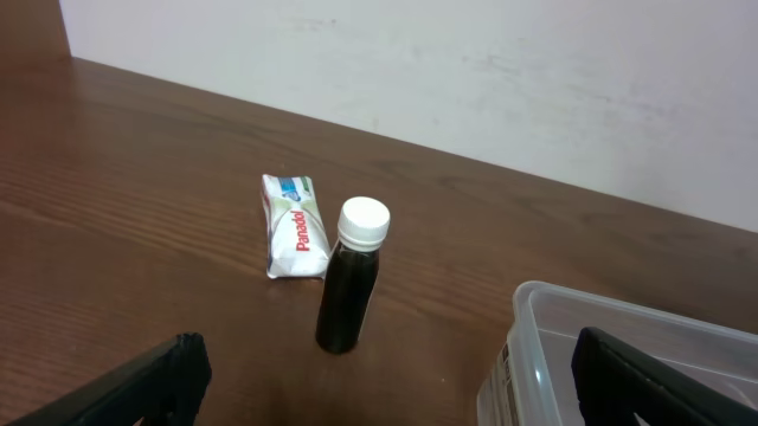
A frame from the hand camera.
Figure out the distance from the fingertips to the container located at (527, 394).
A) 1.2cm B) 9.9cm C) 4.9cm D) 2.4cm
B) 9.9cm
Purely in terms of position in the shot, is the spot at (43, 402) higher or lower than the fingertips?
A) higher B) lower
B) lower
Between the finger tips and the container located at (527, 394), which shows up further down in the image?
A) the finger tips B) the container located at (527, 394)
B) the container located at (527, 394)
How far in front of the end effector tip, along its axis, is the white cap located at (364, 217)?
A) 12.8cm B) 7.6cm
A) 12.8cm
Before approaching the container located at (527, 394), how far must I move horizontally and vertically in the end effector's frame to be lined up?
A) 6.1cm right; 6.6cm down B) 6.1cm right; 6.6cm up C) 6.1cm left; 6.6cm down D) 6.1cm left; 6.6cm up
A) 6.1cm right; 6.6cm down
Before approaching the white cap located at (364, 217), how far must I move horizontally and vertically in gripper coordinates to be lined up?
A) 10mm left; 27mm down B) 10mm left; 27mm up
A) 10mm left; 27mm down
